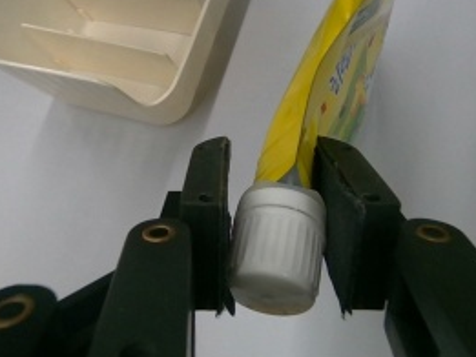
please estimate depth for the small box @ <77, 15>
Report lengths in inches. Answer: around 13.4 inches
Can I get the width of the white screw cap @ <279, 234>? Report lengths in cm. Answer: around 1.9 centimetres
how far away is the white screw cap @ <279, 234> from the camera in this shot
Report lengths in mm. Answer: around 82 millimetres
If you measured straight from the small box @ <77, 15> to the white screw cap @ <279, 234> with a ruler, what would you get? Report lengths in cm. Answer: around 32.4 centimetres
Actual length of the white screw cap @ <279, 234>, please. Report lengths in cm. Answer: around 2.8 centimetres
